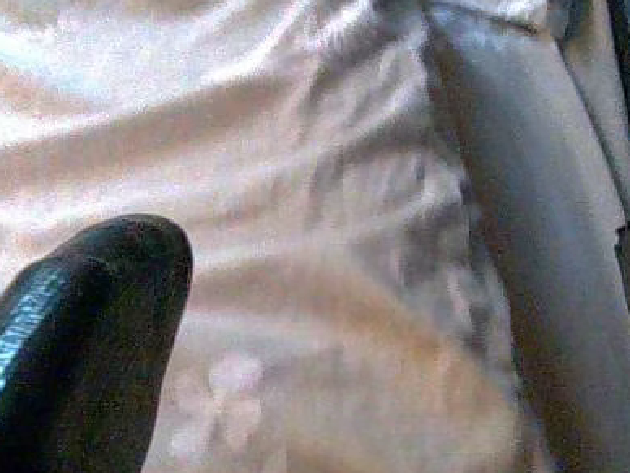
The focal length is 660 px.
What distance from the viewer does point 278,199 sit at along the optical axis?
30.2 cm

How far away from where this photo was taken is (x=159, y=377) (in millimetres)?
95

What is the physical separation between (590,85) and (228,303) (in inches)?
14.94

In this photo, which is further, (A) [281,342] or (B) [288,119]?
(B) [288,119]

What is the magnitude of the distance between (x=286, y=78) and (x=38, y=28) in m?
0.199

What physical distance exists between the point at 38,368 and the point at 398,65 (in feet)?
1.075

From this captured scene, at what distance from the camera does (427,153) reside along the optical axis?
32.1 centimetres

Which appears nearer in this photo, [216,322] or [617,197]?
[216,322]

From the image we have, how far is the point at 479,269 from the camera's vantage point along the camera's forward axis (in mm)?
277

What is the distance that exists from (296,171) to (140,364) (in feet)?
0.766

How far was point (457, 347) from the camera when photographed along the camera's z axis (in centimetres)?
23.5

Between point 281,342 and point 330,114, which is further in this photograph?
point 330,114

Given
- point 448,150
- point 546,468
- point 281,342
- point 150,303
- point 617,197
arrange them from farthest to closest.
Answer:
1. point 617,197
2. point 448,150
3. point 281,342
4. point 546,468
5. point 150,303

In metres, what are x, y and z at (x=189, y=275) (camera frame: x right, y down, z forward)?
(-0.019, 0.006, 0.104)

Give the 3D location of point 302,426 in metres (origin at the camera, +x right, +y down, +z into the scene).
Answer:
(-0.004, 0.064, 0.219)

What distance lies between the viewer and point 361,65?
36.2 centimetres

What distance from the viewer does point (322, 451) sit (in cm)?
21.1

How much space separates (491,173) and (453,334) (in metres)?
0.222

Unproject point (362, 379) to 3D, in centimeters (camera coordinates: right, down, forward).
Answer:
(1.7, 5.1, 22.8)

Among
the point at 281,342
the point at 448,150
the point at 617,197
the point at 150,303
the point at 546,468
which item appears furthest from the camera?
the point at 617,197

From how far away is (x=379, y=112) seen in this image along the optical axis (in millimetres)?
334

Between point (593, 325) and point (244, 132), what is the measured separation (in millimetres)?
227

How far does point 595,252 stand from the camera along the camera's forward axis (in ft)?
1.305
